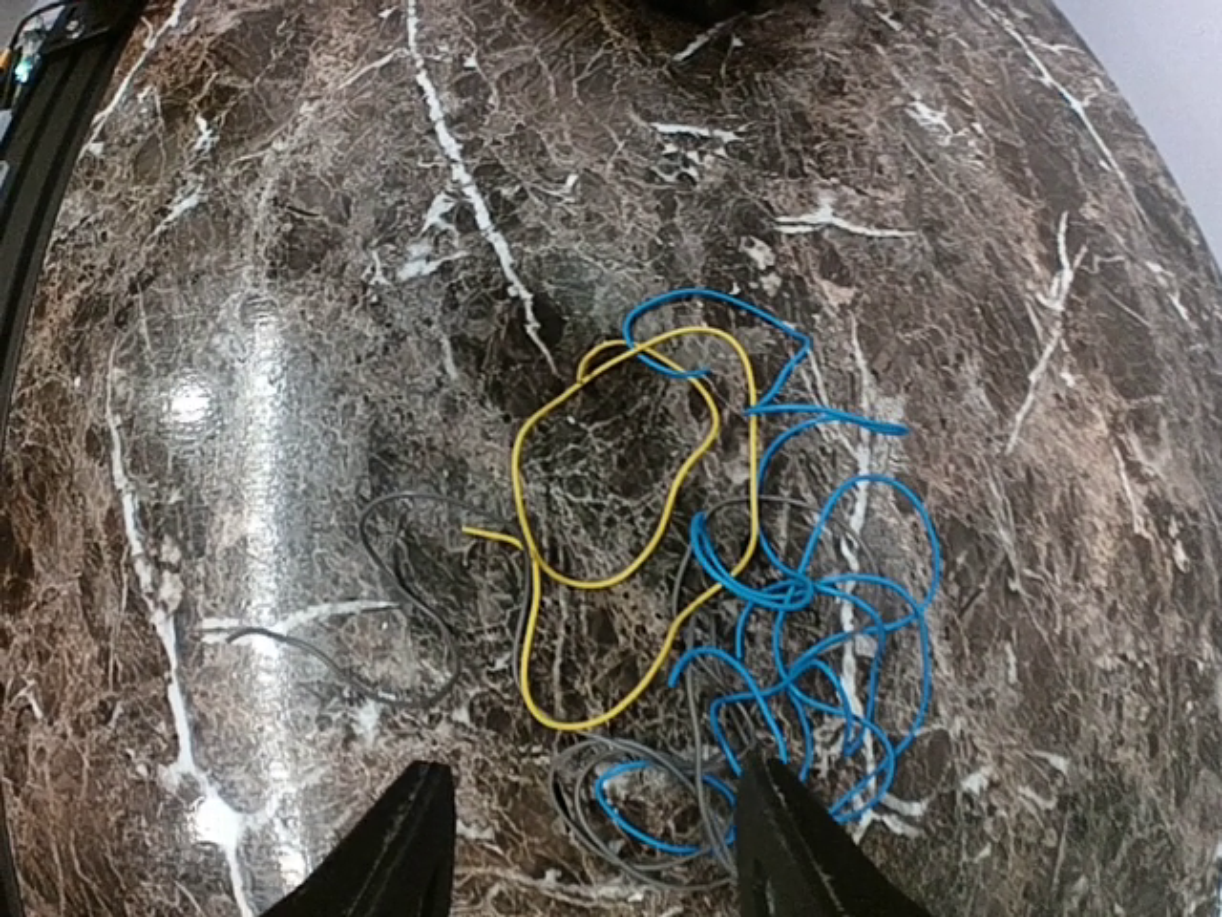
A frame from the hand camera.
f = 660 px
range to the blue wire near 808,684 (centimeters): 20
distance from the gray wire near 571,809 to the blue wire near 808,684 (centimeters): 9
